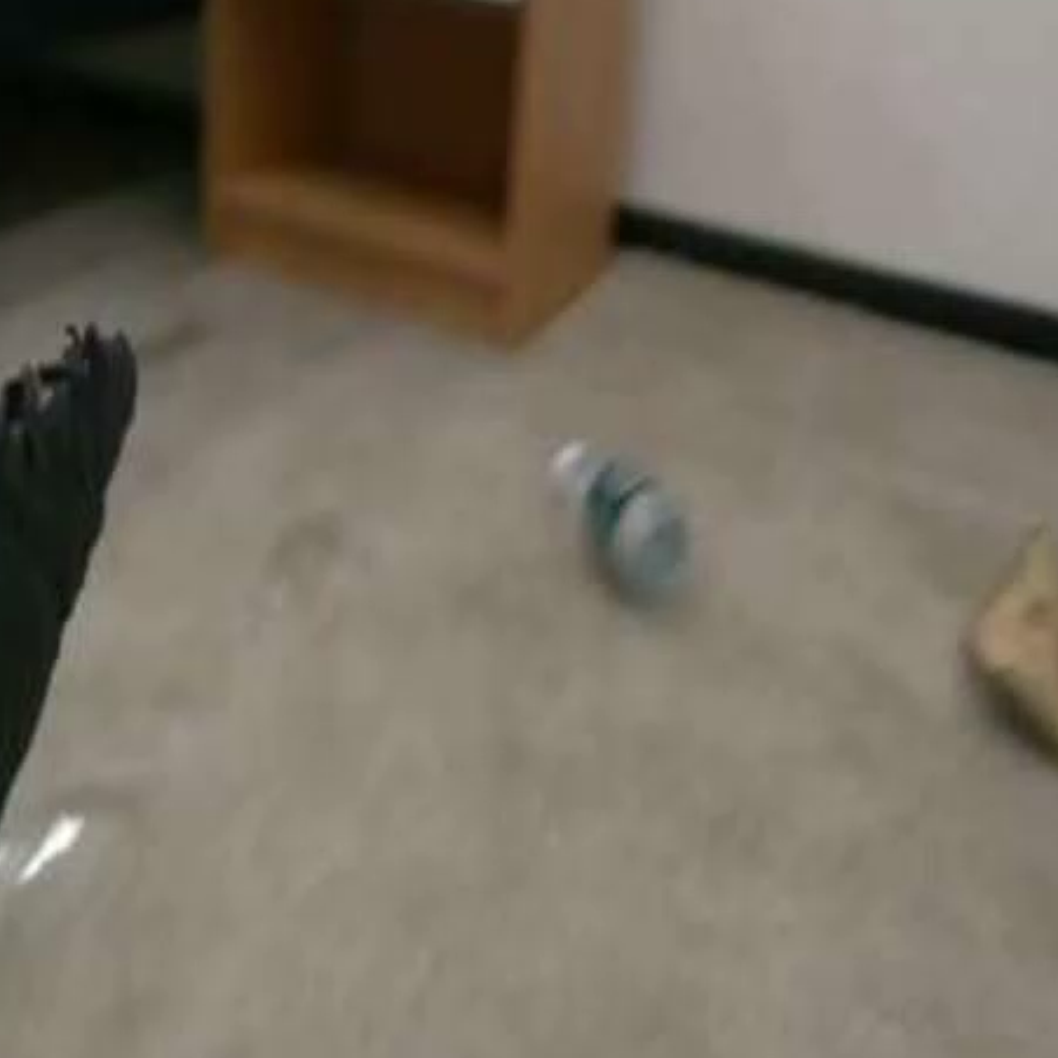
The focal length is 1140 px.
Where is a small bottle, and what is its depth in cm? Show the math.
Location: (636, 533)
Opposite edges: (587, 535), (664, 495)
Span in pixels = sqrt((664 - 587)^2 + (535 - 495)^2) = 87 px
Physical span ≈ 6.3 cm
Depth = focal length * physical span / span in pixels = 1140 * 6.3 / 87 = 82.6 cm
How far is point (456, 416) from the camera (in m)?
1.072
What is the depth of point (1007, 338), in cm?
137.5
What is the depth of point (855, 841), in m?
0.683
